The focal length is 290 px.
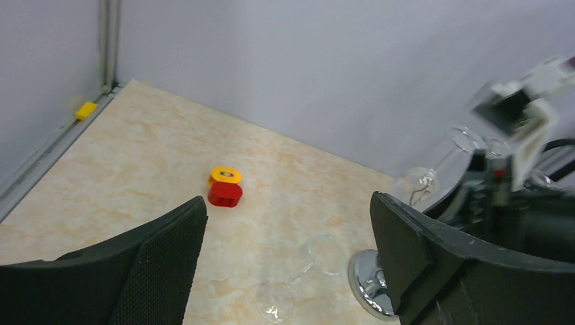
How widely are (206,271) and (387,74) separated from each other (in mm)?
594

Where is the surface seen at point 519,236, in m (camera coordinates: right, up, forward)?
(0.145, -0.047, 0.184)

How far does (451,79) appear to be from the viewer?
28.51 inches

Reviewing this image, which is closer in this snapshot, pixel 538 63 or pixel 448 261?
pixel 448 261

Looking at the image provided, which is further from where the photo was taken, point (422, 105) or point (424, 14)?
point (422, 105)

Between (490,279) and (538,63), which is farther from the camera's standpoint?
(538,63)

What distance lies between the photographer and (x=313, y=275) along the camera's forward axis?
0.566m

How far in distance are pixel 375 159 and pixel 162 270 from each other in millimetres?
862

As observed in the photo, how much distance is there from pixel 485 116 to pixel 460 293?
168mm

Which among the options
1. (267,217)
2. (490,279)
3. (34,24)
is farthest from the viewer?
(267,217)

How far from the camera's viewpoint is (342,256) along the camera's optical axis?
0.628m

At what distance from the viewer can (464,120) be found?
807 mm

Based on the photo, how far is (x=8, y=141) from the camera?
0.463 m

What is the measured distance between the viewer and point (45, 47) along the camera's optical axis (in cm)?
46.9

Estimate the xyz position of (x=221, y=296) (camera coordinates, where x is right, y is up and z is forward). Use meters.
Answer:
(-0.113, -0.214, 0.466)

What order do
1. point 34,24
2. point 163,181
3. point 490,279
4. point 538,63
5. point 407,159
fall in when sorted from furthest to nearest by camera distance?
point 407,159 → point 538,63 → point 163,181 → point 34,24 → point 490,279

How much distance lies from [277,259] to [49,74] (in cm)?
52.2

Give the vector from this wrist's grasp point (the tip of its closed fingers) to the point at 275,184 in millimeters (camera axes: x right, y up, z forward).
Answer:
(-39, -32, 542)

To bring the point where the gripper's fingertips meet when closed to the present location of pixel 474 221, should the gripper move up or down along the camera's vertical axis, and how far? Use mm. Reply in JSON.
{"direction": "down", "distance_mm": 21}

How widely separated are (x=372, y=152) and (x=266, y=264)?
49.9cm

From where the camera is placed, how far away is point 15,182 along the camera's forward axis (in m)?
0.462

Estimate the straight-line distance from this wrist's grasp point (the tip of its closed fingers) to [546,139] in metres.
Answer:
0.171

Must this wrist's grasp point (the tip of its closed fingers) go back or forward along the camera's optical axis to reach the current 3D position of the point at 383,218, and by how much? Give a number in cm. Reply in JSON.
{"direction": "back", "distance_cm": 2.0}

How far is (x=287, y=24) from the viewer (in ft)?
2.097

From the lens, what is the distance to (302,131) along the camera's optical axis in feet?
2.730

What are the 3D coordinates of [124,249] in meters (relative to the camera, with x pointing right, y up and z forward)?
(-0.046, -0.024, 0.079)

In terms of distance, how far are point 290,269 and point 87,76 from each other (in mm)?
599
